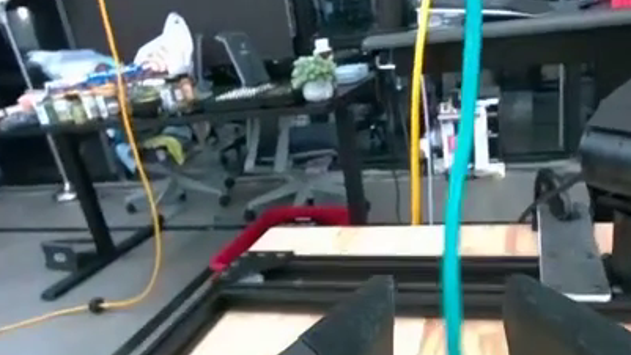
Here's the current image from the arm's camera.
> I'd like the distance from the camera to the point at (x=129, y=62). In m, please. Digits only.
3.64
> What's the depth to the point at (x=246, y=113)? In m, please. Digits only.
1.77
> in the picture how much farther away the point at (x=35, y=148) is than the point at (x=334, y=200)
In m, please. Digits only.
1.70
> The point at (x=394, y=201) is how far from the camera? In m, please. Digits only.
2.70
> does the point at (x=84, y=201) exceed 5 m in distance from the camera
No.
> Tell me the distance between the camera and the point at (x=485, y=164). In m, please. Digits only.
2.94
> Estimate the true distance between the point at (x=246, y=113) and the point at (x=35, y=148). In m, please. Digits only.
3.28
